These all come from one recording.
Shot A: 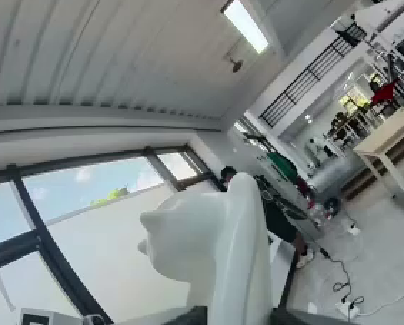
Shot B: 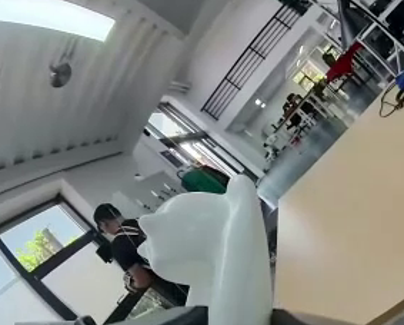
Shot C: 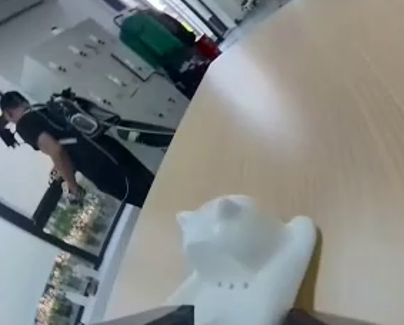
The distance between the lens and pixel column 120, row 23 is 248 centimeters.
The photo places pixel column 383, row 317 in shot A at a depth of 76 centimeters.
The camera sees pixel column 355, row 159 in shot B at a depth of 64 centimeters.
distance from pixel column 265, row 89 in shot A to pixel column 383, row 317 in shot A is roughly 401 centimeters
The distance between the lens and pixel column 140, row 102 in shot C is 192 centimeters.
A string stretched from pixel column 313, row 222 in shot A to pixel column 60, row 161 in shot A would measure 309 centimeters.
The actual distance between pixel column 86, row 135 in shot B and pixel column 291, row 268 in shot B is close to 286 centimeters.
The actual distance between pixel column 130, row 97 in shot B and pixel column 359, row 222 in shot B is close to 305 centimeters.
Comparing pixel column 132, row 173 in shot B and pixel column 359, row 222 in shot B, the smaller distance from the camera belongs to pixel column 359, row 222 in shot B.
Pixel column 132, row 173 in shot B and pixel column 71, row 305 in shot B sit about 187 centimeters from each other.
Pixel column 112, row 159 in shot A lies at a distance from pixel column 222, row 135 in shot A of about 247 centimeters.
